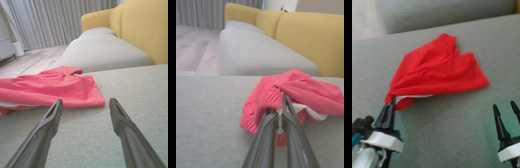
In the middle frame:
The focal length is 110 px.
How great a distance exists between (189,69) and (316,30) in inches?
45.22

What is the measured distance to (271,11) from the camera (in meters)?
1.773

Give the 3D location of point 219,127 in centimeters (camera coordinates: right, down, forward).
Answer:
(-6.2, 6.8, 18.7)

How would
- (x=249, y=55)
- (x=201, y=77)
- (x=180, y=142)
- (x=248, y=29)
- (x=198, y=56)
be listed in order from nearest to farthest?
(x=180, y=142) < (x=201, y=77) < (x=249, y=55) < (x=198, y=56) < (x=248, y=29)

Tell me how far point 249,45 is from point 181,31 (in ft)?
7.353

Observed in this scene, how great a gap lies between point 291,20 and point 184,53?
49.81 inches

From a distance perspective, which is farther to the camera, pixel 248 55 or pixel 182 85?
pixel 248 55

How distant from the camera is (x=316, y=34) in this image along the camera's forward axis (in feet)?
2.677

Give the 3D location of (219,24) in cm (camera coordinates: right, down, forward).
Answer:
(-102.8, -154.7, 319.4)

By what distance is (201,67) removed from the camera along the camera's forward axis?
1.235 m

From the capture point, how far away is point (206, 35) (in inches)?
95.20

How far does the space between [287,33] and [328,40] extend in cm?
63.7

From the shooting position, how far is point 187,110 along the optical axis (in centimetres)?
21.3

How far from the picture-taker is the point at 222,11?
307.3 cm

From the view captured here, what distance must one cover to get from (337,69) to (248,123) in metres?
0.725

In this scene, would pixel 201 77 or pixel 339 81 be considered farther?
pixel 339 81

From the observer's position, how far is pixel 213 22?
313.7 centimetres

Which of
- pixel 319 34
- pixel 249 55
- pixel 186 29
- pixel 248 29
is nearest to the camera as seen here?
pixel 249 55

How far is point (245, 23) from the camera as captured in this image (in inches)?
91.04

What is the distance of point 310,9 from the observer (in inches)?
52.56

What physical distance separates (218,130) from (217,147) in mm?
27

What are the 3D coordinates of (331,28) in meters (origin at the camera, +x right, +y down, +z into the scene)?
(0.467, -0.370, 0.691)

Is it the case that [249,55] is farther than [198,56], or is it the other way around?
[198,56]
